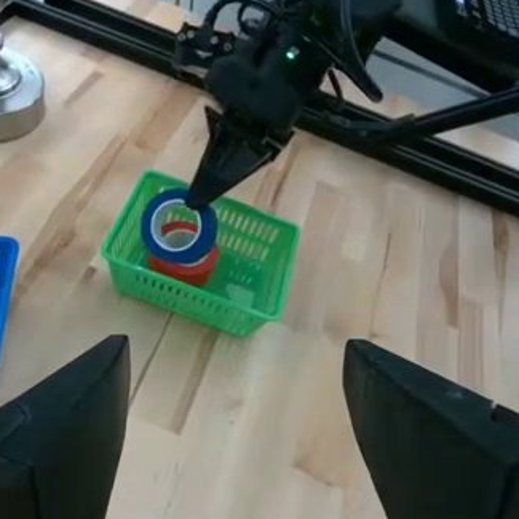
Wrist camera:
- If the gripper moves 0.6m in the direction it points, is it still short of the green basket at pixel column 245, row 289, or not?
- no
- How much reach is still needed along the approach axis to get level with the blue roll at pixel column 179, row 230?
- roughly 0.386m
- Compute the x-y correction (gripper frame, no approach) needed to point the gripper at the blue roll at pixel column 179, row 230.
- left: 0.023m / down: 0.080m
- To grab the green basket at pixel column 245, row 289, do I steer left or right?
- right
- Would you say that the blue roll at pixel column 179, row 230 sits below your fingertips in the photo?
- no
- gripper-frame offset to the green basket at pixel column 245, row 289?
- right: 0.043m / down: 0.145m / forward: 0.396m
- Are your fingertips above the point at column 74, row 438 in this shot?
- yes
